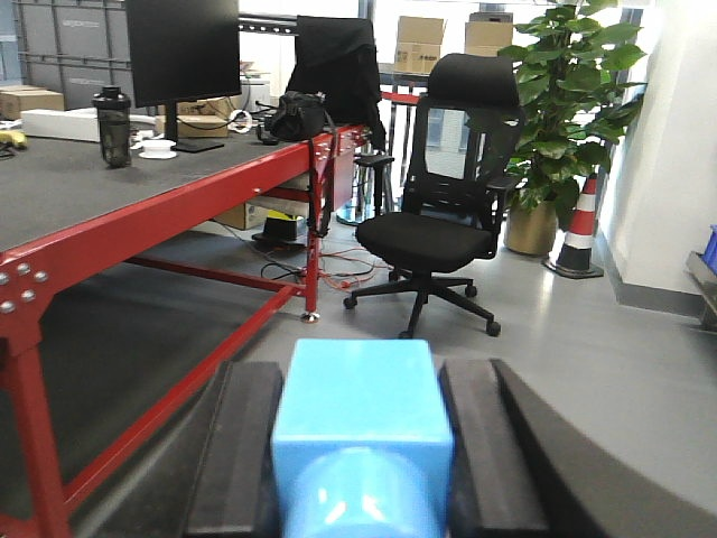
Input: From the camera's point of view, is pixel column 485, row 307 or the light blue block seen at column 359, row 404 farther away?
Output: Pixel column 485, row 307, I'd say.
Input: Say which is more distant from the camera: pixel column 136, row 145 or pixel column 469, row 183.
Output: Pixel column 469, row 183, I'd say.
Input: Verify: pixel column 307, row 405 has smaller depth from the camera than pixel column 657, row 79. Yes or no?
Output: Yes.
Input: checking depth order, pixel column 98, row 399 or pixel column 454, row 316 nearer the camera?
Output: Pixel column 98, row 399 is the nearer one.
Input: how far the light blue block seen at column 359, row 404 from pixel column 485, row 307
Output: My estimate is 2.47 meters.
